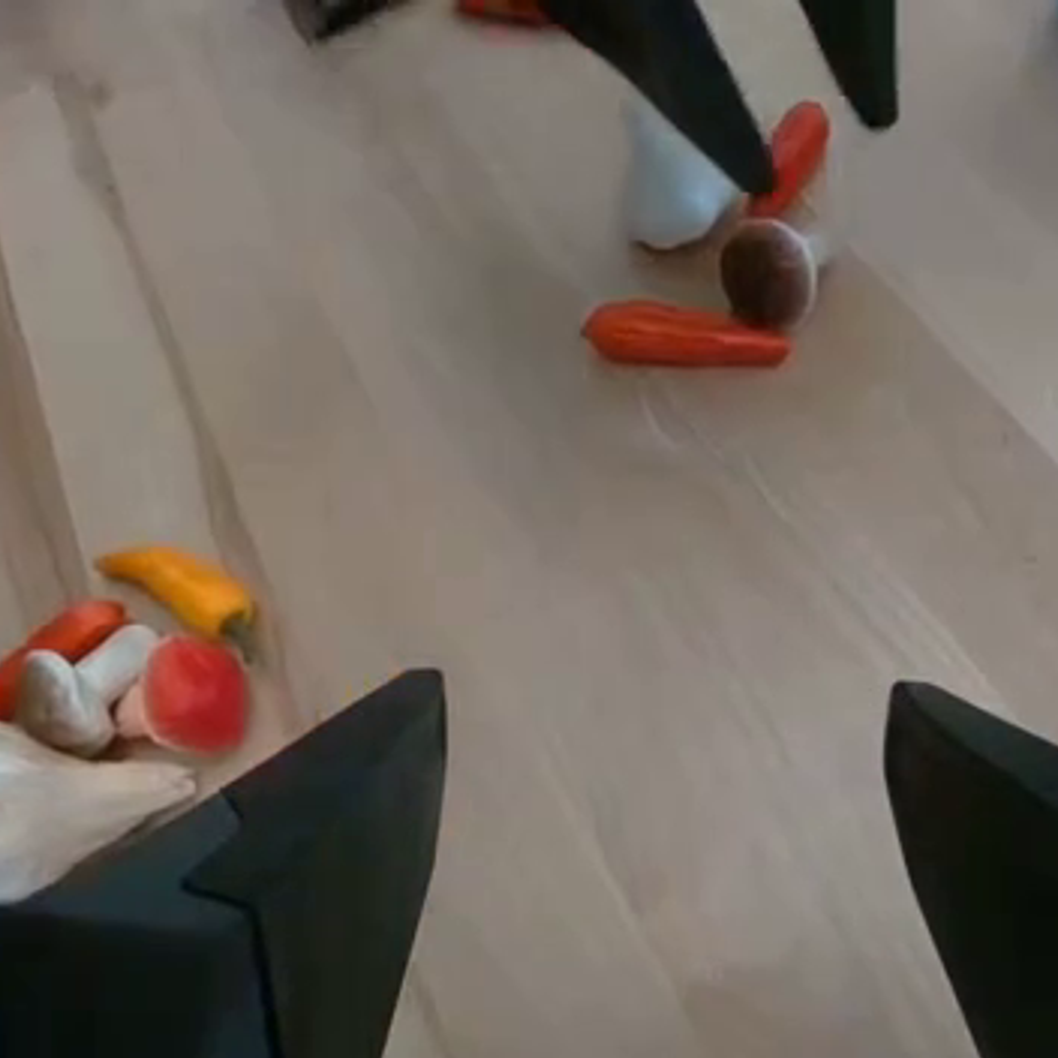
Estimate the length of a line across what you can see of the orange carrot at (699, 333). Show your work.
True size ≈ 5.0 cm
Opposite edges: (584, 333), (770, 333)
Size in pixels = 770 − 584 = 186 px
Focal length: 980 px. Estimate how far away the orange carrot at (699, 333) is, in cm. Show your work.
Distance = focal length × true size ÷ size in pixels = 980 × 5.0 ÷ 186 = 26.3 cm
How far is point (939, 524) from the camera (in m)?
0.234
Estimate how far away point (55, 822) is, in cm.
21.5
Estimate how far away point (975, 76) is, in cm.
29.9
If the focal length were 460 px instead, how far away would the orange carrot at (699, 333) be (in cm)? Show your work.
Distance = focal length × true size ÷ size in pixels = 460 × 5.0 ÷ 186 = 12.4 cm
